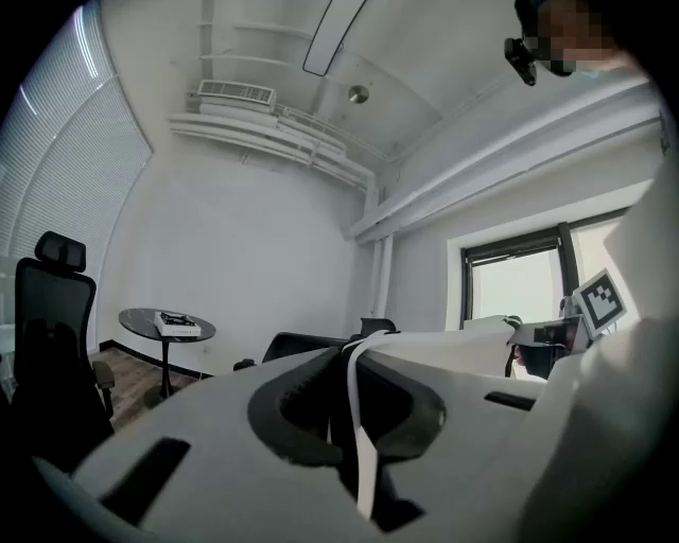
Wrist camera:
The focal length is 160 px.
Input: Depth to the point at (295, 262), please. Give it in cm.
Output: Its depth is about 190.3 centimeters.
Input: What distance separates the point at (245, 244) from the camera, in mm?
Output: The camera is 1687 millimeters from the point at (245, 244).
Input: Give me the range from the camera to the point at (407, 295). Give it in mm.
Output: 1594 millimeters from the camera.
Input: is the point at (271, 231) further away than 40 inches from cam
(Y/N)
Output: Y.
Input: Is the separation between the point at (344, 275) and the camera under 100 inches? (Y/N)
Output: Y.
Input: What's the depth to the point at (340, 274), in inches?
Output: Close to 83.4 inches.
